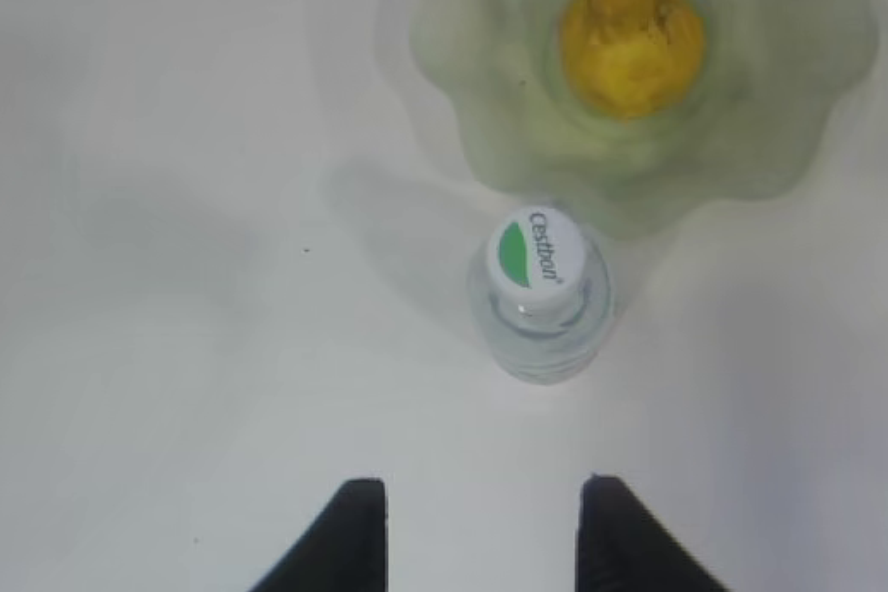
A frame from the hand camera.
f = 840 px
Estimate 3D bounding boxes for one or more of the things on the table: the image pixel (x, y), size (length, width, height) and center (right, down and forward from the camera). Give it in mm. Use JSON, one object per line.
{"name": "clear plastic water bottle", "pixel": [541, 291], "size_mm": [51, 43, 176], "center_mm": [41, 11, 348]}

